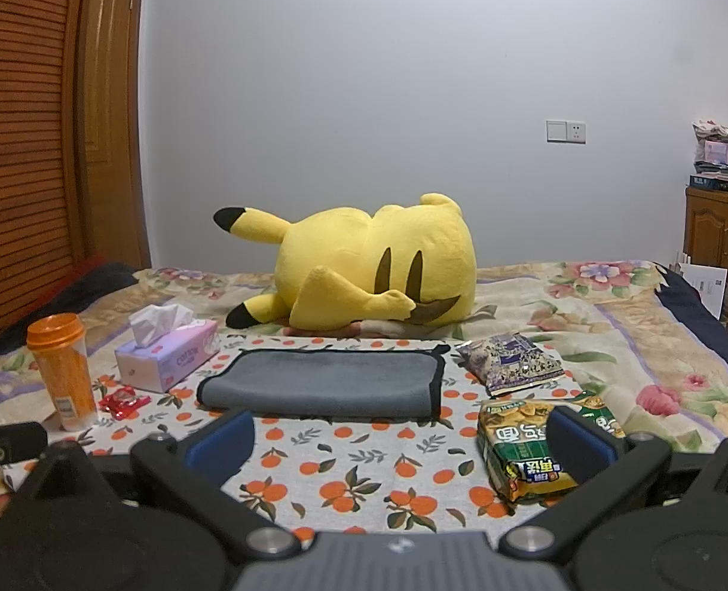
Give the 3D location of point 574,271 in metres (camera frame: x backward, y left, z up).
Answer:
(-1.039, -0.535, 0.064)

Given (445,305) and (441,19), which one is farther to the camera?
(441,19)

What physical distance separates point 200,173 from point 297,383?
5.660 feet

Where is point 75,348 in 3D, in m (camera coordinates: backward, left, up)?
(-0.453, 0.353, -0.061)

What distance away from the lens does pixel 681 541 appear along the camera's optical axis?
43mm

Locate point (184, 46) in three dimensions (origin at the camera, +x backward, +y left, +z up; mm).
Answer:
(-1809, 909, 1226)

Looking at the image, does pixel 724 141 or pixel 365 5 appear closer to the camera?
pixel 724 141

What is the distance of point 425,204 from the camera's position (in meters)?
0.87

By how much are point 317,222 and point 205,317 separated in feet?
1.12

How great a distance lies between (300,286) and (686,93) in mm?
1898

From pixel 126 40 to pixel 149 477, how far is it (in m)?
2.40

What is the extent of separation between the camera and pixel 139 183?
1.99 m

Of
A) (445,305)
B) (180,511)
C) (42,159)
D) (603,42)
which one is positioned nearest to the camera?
(180,511)

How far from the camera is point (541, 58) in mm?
1564

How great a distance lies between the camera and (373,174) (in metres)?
1.84

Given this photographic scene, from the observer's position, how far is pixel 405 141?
1.77 meters

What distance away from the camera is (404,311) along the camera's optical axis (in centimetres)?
76.6

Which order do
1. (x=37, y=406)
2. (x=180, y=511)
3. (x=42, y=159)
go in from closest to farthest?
(x=180, y=511), (x=37, y=406), (x=42, y=159)

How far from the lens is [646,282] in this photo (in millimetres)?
924

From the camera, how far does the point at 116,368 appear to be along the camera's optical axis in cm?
63.8

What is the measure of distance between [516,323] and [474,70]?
4.274 ft

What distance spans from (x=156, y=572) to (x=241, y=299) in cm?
105.3

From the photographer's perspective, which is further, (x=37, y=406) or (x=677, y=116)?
(x=677, y=116)
